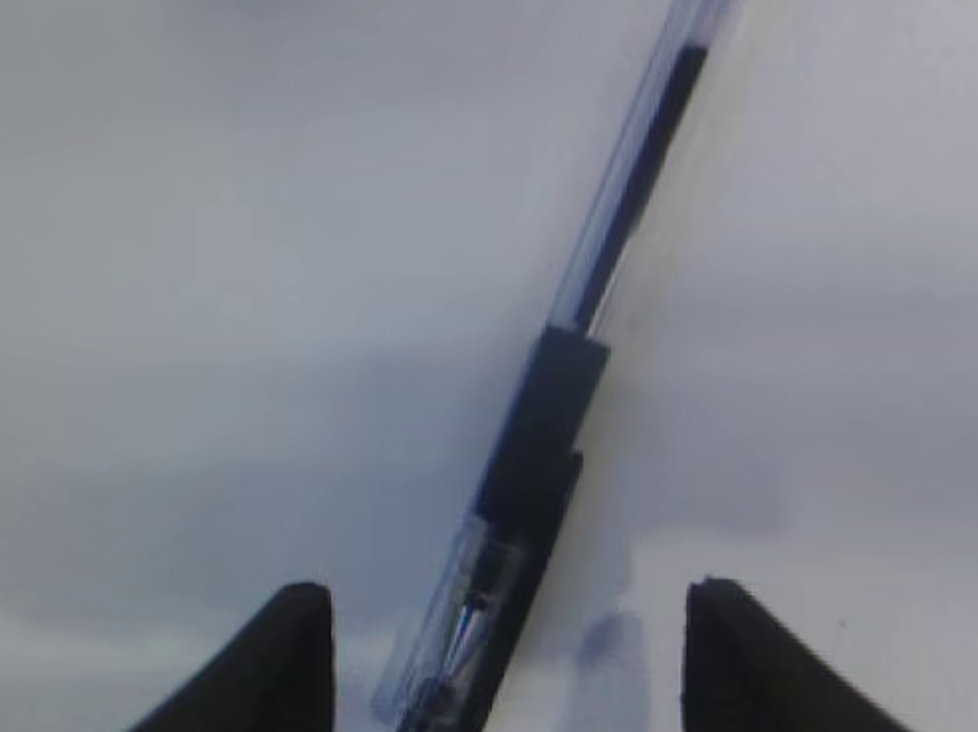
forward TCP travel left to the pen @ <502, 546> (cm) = 2.3
